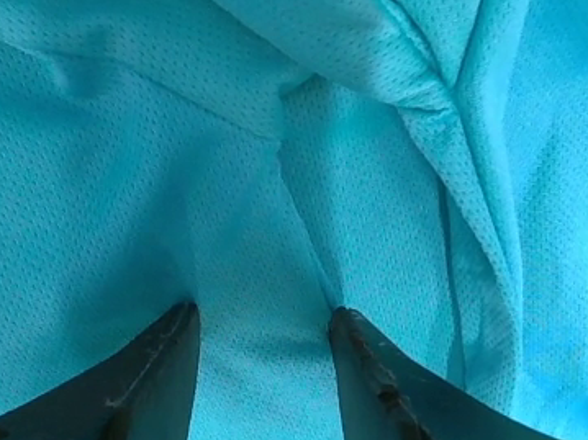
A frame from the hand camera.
How far into the scene is point (307, 72), counting from the camera? Round it. Use a full sentence.
Answer:
The range from the camera to point (307, 72) is 0.12 meters.
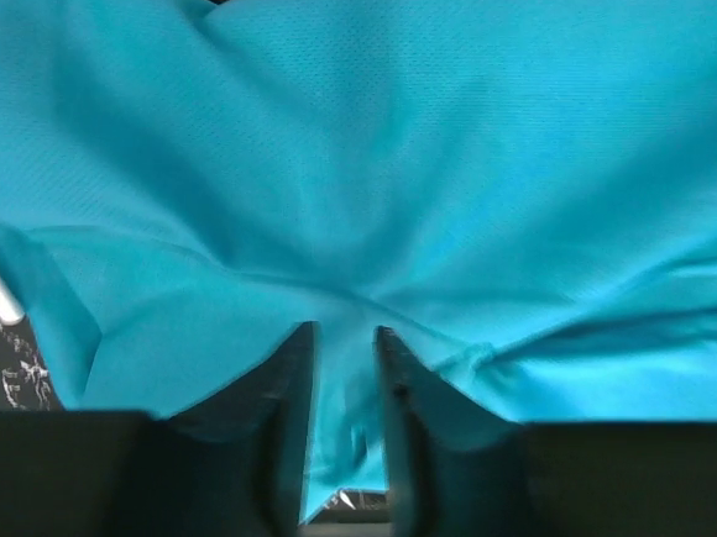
How far into the scene is point (657, 301), counting from the camera? Round it. Use a full sentence.
Answer:
The range from the camera to point (657, 301) is 0.18 meters.
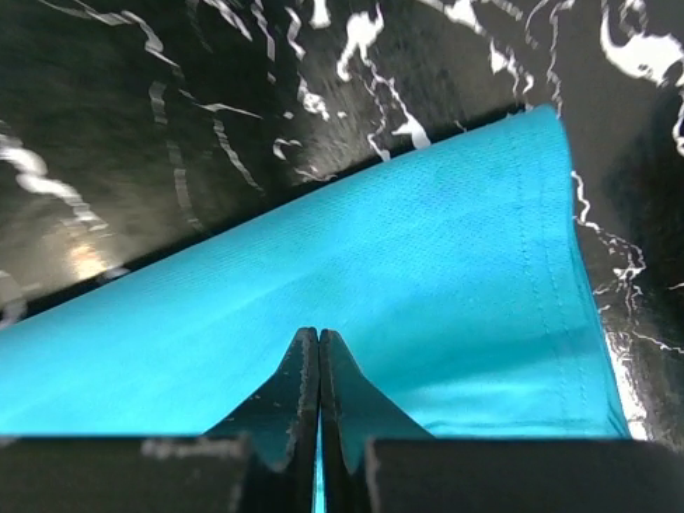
How far into the scene is point (594, 258), counting from the camera? Round it. Use a full sentence.
Answer:
The range from the camera to point (594, 258) is 0.22 meters.
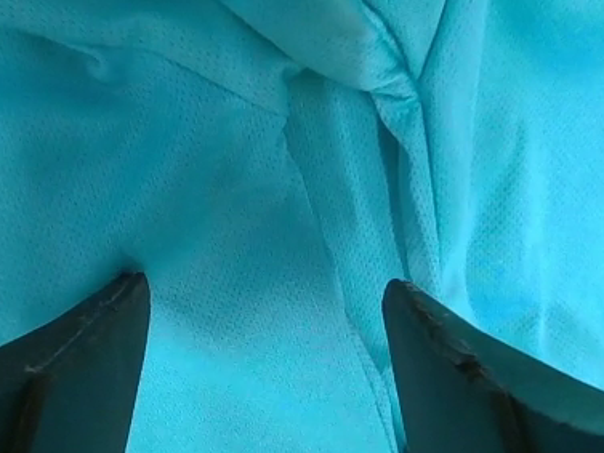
How far into the scene is point (534, 378), counting from the camera? Round it. Use a full sentence.
Answer:
The range from the camera to point (534, 378) is 0.09 meters.
